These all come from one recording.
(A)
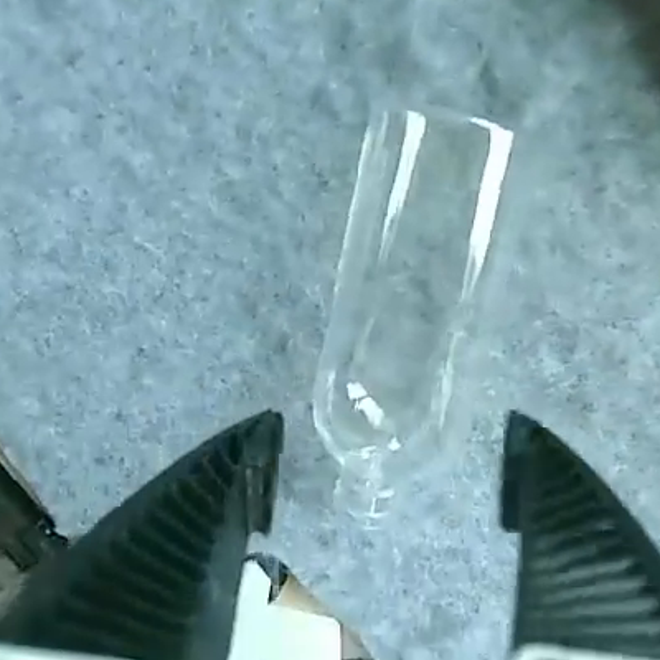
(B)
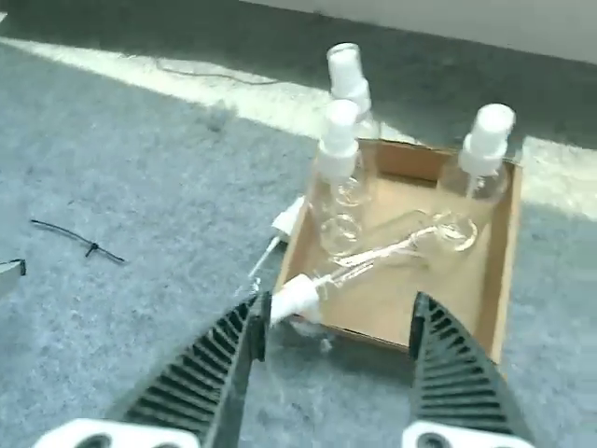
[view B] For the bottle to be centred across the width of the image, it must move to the left.
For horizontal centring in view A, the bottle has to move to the left.
